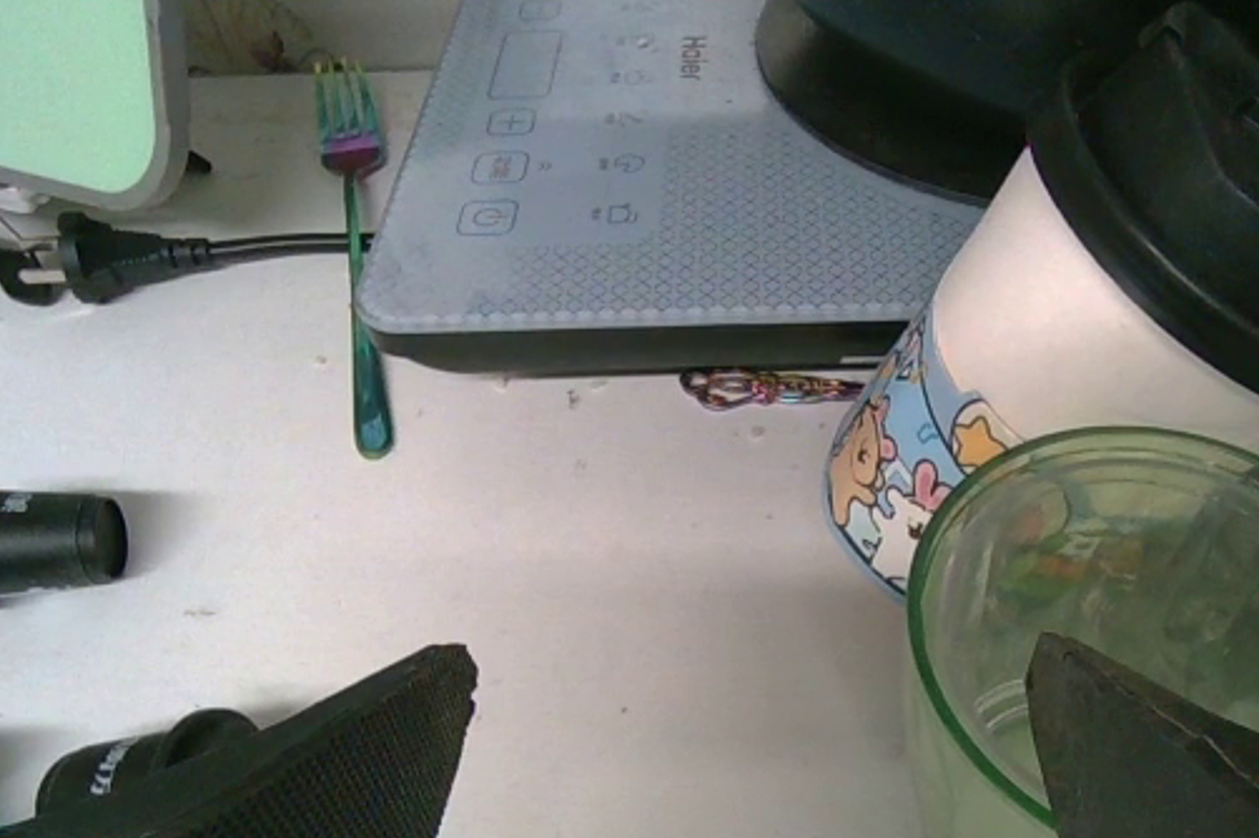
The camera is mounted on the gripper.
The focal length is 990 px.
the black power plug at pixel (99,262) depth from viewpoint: 339 millimeters
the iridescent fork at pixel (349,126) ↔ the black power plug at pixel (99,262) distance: 116 millimeters
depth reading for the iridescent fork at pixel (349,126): 403 millimeters
